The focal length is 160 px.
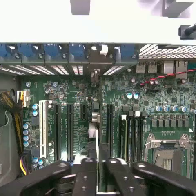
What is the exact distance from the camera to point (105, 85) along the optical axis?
25.3 centimetres

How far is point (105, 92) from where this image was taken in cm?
25.3

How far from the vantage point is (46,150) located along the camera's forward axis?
0.238 meters

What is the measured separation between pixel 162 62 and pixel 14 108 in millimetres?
208

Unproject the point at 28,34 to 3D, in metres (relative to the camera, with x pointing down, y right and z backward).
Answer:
(-0.039, -0.042, -0.095)

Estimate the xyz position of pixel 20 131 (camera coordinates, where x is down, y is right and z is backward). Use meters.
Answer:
(0.051, -0.117, -0.234)

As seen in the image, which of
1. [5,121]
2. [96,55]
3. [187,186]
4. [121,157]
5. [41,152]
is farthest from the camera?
[121,157]

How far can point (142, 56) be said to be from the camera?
0.215m

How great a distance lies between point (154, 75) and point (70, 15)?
0.625ft

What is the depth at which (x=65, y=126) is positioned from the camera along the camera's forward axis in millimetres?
248

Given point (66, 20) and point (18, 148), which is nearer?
point (66, 20)

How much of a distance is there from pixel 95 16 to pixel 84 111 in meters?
0.164

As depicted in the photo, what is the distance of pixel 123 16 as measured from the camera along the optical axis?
10.1cm

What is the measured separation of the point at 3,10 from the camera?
0.303ft

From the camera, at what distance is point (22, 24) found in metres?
0.094

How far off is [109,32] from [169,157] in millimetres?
239

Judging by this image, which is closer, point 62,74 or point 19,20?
point 19,20
